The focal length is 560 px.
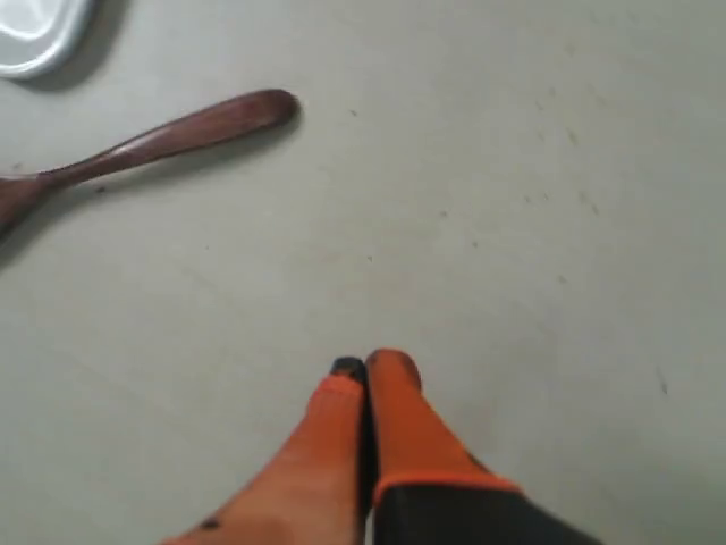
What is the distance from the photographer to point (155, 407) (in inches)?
8.87

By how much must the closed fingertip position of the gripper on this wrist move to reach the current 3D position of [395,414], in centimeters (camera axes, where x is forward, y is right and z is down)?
(-2.9, 0.4, -0.7)

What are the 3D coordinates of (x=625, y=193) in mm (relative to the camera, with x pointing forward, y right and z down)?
(196, 92, -19)

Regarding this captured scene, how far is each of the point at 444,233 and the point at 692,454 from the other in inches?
4.43

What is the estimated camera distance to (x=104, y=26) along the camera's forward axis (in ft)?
0.754

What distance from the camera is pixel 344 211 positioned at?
0.213 metres

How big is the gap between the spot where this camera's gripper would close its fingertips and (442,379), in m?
0.092

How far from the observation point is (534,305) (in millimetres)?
201

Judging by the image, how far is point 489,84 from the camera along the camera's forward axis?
204 mm

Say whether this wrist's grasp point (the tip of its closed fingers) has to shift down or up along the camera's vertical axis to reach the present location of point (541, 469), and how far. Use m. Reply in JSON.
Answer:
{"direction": "down", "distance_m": 0.044}

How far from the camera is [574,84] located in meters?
0.199

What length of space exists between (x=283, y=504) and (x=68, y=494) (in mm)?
210

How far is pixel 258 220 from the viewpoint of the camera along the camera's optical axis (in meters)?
0.219

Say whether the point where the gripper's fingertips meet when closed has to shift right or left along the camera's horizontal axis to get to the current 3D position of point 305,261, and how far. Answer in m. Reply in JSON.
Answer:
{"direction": "left", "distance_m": 0.023}

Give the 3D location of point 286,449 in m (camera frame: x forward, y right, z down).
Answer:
(0.082, -0.011, 0.029)

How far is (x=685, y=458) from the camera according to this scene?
192 millimetres

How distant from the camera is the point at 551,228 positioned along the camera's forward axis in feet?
0.656

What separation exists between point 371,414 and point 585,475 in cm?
13.3

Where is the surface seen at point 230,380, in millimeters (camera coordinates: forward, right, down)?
(220, -51, 52)

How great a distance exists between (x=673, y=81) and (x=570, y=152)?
0.041 meters

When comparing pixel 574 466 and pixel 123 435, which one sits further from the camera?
pixel 123 435

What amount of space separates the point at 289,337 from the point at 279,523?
0.507ft

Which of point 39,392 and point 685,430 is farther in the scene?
point 39,392

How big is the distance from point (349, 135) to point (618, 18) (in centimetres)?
10.2

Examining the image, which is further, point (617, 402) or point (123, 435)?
point (123, 435)
